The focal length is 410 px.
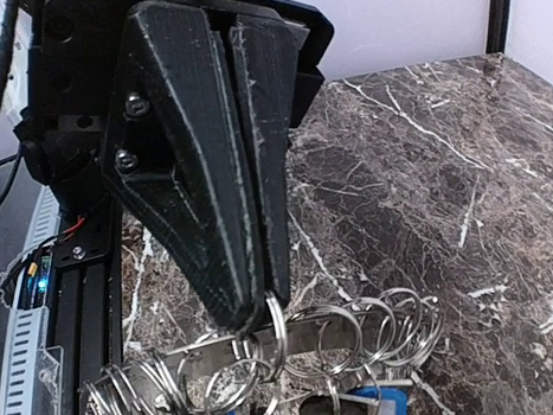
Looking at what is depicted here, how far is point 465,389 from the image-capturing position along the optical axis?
26.1 cm

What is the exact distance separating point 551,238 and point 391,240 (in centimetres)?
17.3

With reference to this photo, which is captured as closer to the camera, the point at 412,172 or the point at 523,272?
the point at 523,272

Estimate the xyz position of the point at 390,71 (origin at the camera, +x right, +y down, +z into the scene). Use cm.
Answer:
(19.2, -22.4, 63.4)

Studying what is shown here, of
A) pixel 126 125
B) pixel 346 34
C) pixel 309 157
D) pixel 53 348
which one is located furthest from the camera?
pixel 346 34

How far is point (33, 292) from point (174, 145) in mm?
375

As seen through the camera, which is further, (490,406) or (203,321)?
(203,321)

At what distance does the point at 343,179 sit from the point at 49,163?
0.311 meters

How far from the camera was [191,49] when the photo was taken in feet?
0.299

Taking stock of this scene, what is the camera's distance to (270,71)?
0.101 meters

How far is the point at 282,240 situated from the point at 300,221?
32.0 cm

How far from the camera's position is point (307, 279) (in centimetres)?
35.3

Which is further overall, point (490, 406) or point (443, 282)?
point (443, 282)

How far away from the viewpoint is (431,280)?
0.337 metres

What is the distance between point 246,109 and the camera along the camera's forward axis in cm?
9.4

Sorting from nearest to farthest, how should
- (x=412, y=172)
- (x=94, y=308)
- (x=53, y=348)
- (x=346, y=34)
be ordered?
(x=53, y=348)
(x=94, y=308)
(x=412, y=172)
(x=346, y=34)

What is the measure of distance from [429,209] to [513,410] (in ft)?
0.708

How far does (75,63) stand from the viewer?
0.101 metres

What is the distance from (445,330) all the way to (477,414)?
75 mm

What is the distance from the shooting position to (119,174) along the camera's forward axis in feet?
0.380

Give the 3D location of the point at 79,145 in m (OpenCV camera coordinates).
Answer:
(-0.194, -0.063, 0.368)

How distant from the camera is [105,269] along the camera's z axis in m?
0.386

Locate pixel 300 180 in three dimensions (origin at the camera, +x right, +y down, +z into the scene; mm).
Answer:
(26, -30, 453)
